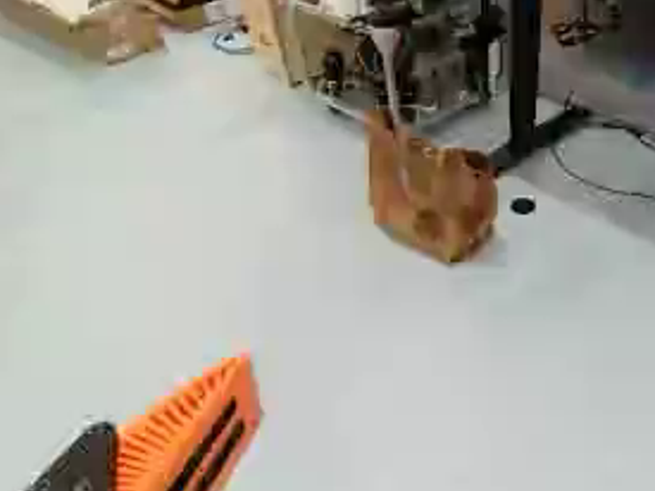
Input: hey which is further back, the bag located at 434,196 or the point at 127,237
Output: the point at 127,237
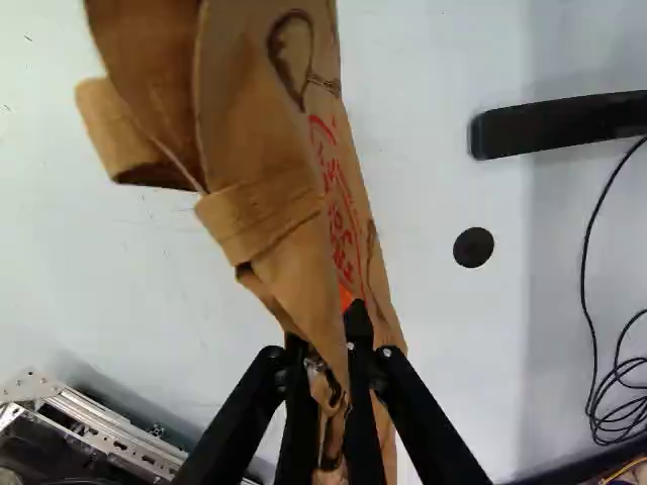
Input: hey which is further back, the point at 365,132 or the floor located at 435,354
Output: the floor located at 435,354
